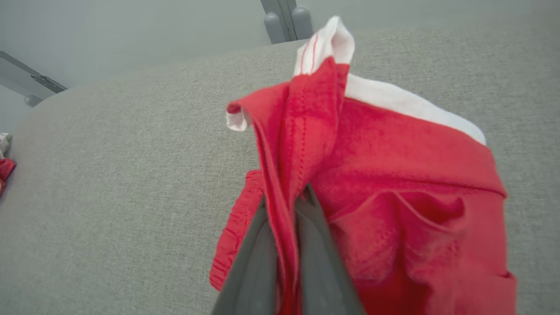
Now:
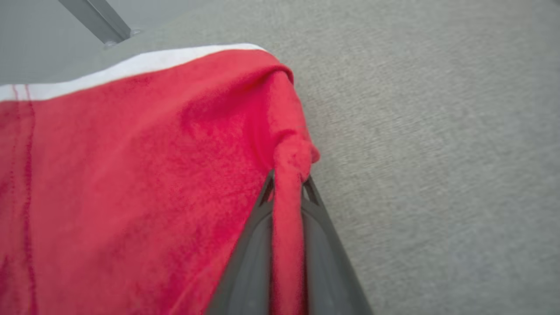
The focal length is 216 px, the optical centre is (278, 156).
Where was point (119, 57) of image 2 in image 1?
[364, 70]
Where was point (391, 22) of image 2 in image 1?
out of view
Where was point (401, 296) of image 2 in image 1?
out of view
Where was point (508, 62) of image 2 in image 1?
out of view
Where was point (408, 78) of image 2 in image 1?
out of view
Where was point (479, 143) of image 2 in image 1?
out of view
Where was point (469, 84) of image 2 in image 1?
out of view
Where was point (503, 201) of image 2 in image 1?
out of view
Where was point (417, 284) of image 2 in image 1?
out of view
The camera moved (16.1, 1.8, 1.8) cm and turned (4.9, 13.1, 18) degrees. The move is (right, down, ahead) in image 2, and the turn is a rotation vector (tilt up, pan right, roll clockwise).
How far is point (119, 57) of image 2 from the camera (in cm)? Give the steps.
Same point in image 1: (364, 70)
Lens distortion: small
With the camera's turn undone = (364, 70) rotated by (-4.9, -13.1, -18) degrees = (285, 81)
Shift in x = 285 - 119 = 166 px
Pixels from centre = 285 - 278 = 7 px
Depth = (focal length * move right - pixels from centre * move ahead) / shift = (216 * 16.1 - 7 * 1.8) / 166 = (3477.6 - 12.6) / 166 = 3465 / 166 = 20.9 cm
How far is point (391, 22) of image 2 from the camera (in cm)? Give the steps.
Same point in image 1: out of view, so can't triangulate
Depth ~ 16.0 cm
